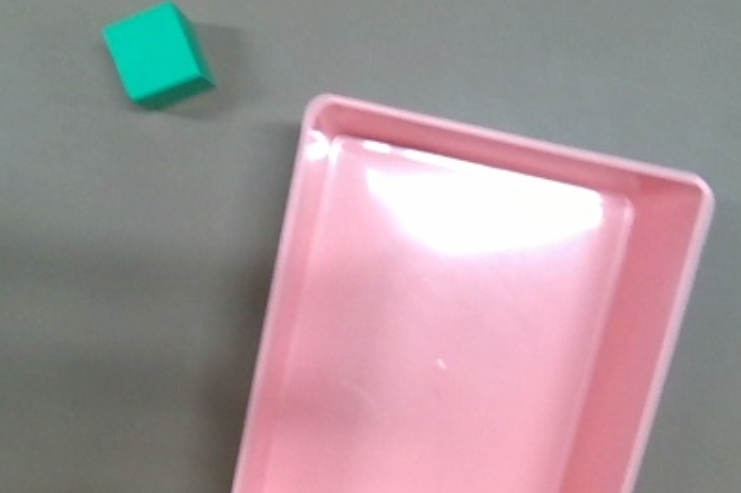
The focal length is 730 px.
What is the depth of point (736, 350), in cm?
53.4
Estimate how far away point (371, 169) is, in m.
0.518
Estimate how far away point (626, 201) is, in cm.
51.4
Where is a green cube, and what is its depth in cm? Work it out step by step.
Location: (154, 46)
Edges: (120, 72), (197, 41)
Apparent span = √((197 − 120)² + (72 − 41)²) = 83 px
True span ≈ 5.3 cm
Distance = focal length × true span ÷ apparent span = 730 × 5.3 ÷ 83 = 46.6 cm
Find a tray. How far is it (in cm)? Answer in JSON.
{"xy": [481, 293], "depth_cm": 53.1}
